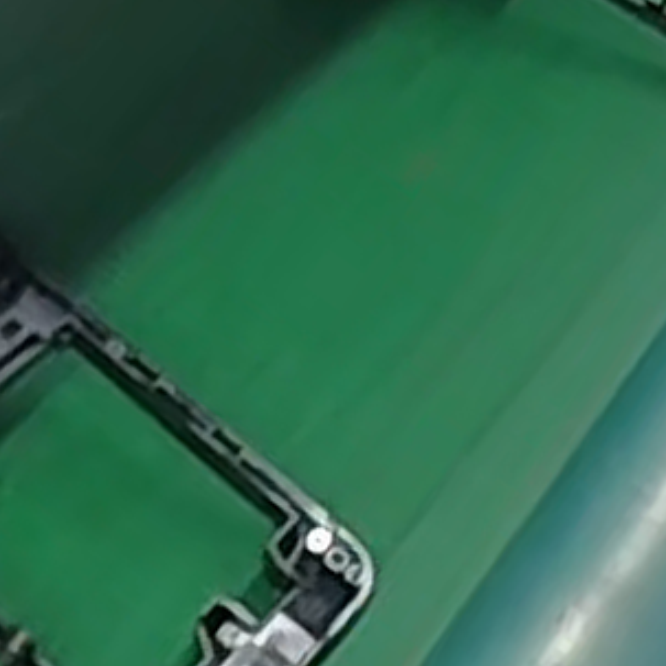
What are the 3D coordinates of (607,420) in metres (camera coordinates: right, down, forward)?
(0.064, 0.020, 0.402)

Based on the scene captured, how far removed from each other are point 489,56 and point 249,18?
0.12m

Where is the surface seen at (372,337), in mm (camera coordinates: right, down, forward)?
(10, 1, 447)

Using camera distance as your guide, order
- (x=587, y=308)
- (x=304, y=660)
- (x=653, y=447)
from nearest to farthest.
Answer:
(x=304, y=660), (x=653, y=447), (x=587, y=308)

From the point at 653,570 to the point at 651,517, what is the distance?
0.01 m

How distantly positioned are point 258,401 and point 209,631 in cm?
8.9

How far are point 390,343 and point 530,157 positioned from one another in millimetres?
82

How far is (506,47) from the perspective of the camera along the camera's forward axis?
520 millimetres

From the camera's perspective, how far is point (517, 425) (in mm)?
410

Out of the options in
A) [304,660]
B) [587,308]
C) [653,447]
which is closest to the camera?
[304,660]

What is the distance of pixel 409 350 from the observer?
17.37 inches

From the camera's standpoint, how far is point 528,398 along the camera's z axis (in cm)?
41.6

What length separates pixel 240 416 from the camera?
1.421 ft

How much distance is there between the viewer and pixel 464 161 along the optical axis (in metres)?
0.49

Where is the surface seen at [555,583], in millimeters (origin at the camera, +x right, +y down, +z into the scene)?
(47, 52, 366)

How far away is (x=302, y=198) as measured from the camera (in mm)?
487

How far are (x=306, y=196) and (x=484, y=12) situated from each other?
91mm

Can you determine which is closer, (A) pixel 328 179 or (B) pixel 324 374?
(B) pixel 324 374

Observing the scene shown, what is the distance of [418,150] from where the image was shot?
1.620ft

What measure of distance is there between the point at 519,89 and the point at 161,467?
6.94 inches

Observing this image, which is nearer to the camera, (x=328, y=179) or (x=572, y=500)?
(x=572, y=500)

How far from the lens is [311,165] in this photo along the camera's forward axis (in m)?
0.50

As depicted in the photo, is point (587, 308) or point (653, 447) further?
point (587, 308)
